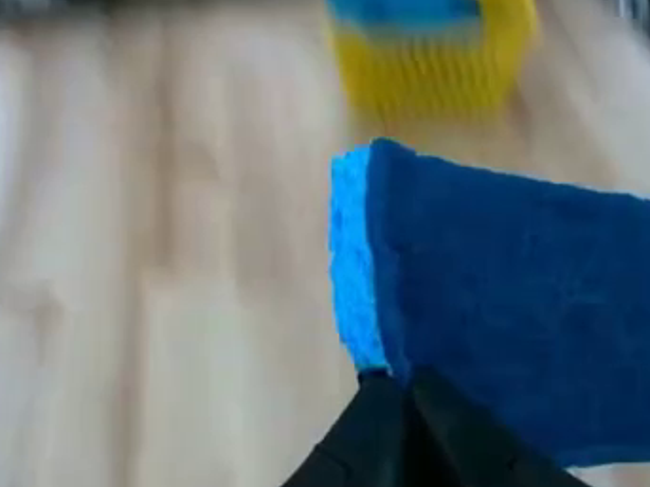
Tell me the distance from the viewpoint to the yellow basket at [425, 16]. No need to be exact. 0.32 m
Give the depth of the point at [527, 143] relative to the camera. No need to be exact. 0.33 m
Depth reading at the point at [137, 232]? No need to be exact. 0.31 m
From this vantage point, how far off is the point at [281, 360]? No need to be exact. 0.25 m
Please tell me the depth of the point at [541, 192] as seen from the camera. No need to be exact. 0.13 m
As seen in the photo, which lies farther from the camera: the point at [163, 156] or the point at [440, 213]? the point at [163, 156]
